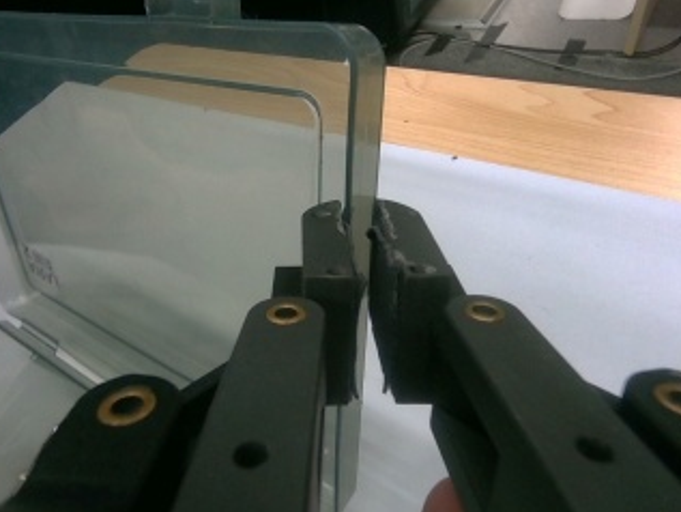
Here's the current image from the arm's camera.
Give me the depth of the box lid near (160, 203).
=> 16.7cm
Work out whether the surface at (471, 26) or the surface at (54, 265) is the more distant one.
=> the surface at (471, 26)
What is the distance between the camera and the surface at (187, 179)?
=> 15.4cm
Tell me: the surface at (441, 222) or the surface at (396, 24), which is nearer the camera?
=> the surface at (441, 222)
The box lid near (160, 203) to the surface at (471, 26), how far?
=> 173.1cm
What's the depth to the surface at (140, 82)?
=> 14.4cm
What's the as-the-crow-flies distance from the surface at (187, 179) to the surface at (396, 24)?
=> 148.9cm
